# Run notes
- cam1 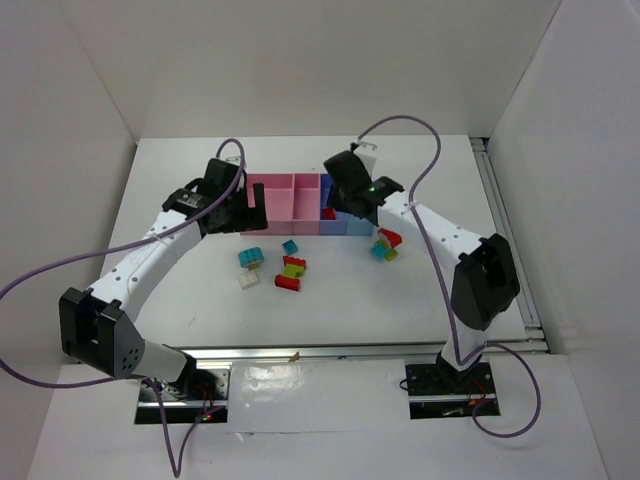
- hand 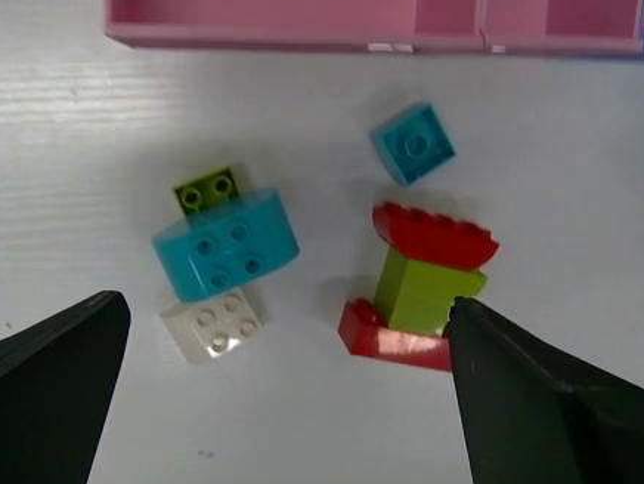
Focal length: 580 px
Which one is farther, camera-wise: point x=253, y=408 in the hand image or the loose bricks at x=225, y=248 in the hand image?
point x=253, y=408 in the hand image
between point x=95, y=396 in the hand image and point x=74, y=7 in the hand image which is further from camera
point x=74, y=7 in the hand image
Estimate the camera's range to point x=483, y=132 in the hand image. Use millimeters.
325 mm
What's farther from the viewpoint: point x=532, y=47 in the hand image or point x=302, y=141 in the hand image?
point x=302, y=141 in the hand image
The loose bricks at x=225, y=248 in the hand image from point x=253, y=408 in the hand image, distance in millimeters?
126 mm
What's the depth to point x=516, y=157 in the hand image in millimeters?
333 mm
